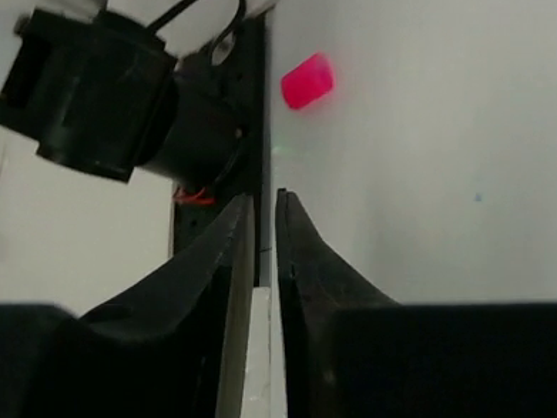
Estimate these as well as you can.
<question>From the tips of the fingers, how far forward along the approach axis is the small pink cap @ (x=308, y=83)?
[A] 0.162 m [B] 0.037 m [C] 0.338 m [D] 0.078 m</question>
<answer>A</answer>
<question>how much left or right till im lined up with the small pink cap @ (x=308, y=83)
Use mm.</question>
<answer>right: 20 mm</answer>
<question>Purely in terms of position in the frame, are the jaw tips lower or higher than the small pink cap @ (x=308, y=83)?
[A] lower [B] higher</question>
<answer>A</answer>
